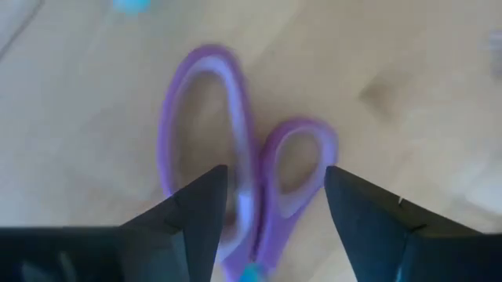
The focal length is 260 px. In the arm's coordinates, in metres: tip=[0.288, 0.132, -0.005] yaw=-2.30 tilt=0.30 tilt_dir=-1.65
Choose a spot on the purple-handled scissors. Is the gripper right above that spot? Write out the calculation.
Purple-handled scissors: at (234, 157)
Spot straight below the gripper: (274, 184)
Offset right in the picture ~ -0.017 m
Offset up in the picture ~ 0.013 m
Picture right, in the arm's axes = (cos(yaw), sin(yaw)) = (cos(-2.30), sin(-2.30)) = (-0.666, -0.746)
Picture up, in the arm's axes = (-sin(yaw), cos(yaw)) = (0.746, -0.666)
Move = offset right * picture right + offset up * picture up = -0.017 * (-0.666, -0.746) + 0.013 * (0.746, -0.666) = (0.021, 0.004) m
Target = tip + move = (0.288, 0.132) + (0.021, 0.004) = (0.309, 0.136) m
Distance to move = sqrt(0.021**2 + 0.004**2) = 0.021 m
Lined up (within 0.02 m)? 0.021 >= 0.02, so no
